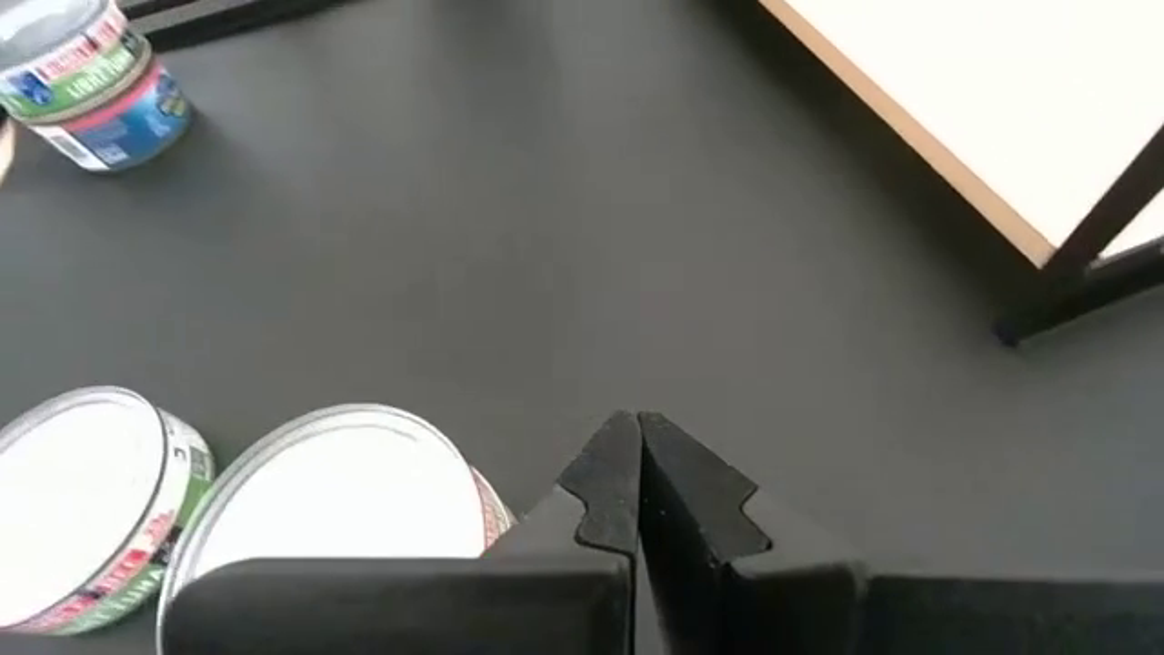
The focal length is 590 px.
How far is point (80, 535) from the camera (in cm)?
19.8
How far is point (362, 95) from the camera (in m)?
0.374
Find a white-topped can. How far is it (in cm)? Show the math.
Pixel: (353, 484)
Endpoints: (174, 549), (466, 463)
Size in the image = √((466 - 174)² + (549 - 463)²) = 304 px
Real size ≈ 8.1 cm
Depth = focal length × real size / size in the image = 590 × 8.1 / 304 = 15.7 cm
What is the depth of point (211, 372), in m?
0.270
